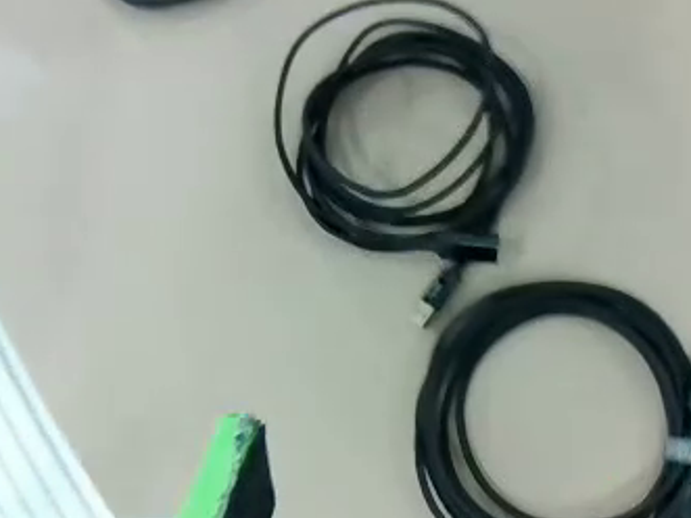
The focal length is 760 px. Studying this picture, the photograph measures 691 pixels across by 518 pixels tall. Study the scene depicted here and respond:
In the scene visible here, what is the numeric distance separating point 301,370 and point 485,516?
0.426 feet

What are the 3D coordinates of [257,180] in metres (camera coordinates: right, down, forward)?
(-0.053, -0.047, 0.450)

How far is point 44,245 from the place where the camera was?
1.597 feet

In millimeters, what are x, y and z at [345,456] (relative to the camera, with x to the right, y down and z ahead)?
(-1, 107, 402)

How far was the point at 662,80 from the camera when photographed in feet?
1.30

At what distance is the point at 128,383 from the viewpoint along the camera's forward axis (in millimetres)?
448

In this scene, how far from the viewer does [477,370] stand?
1.286 feet

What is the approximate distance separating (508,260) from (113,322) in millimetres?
244

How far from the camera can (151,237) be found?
46.3 centimetres

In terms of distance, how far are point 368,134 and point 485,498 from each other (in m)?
0.21

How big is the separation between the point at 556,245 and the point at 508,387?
0.08 metres

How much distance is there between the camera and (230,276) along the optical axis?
1.452 feet

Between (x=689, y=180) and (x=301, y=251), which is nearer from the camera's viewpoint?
(x=689, y=180)

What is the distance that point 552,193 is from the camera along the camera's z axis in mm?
400

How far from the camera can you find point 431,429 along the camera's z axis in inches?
14.86

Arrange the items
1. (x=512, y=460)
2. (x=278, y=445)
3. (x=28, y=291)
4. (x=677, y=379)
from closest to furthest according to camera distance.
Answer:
1. (x=677, y=379)
2. (x=512, y=460)
3. (x=278, y=445)
4. (x=28, y=291)

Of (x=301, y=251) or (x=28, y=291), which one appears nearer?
(x=301, y=251)
